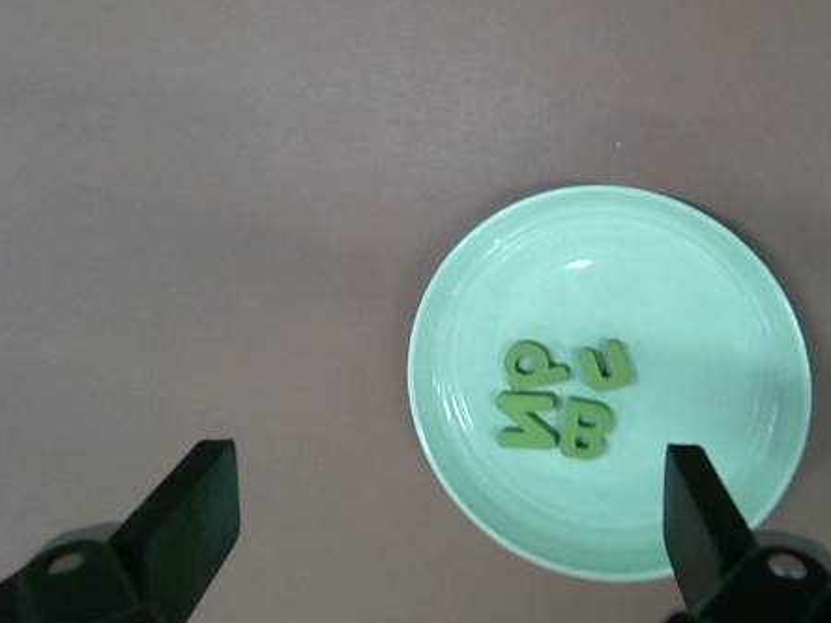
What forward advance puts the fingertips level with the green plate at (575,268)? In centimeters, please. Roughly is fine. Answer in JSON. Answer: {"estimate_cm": 22}
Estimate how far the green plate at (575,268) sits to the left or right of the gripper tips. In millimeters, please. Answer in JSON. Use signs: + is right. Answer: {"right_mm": 51}
